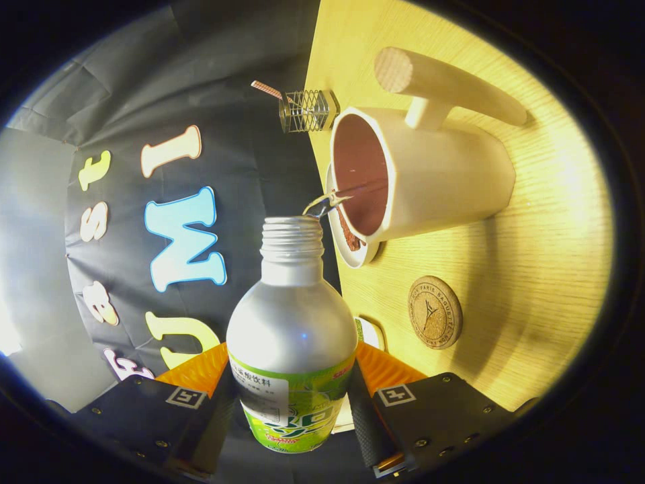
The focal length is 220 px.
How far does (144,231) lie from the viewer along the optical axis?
0.560 m

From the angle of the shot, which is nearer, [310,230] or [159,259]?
[310,230]

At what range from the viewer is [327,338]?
0.276 ft

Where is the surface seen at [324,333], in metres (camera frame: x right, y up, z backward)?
(0.002, -0.043, -0.084)

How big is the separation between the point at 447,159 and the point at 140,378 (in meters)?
0.170

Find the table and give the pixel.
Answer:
[541, 269]

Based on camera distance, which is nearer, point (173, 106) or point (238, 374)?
point (238, 374)

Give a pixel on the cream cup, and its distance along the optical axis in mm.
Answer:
[427,181], 75 mm

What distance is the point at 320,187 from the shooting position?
2.065ft

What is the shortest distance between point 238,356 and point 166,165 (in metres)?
0.785

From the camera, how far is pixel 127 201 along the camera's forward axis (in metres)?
0.554

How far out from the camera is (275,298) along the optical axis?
0.088 meters

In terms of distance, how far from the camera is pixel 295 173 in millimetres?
622

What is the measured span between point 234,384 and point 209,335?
0.622 m

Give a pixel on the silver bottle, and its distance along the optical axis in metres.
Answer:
[291, 336], 0.079 metres

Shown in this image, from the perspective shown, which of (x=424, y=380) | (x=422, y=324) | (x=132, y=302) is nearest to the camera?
(x=424, y=380)

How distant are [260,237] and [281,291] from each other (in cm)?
53.8

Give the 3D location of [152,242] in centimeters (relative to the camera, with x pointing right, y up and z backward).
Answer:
(-54.7, 0.5, -56.3)

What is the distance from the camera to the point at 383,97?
20.0cm

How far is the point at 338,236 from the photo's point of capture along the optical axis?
17.69 inches
